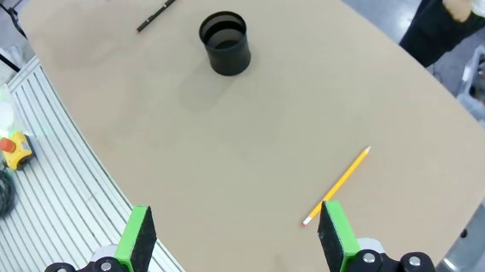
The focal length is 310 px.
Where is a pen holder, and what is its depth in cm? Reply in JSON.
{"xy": [223, 33], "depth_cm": 56.2}
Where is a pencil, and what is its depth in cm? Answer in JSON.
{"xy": [362, 155], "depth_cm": 51.4}
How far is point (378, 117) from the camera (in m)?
0.536
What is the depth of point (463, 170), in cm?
48.0
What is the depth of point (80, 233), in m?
0.670
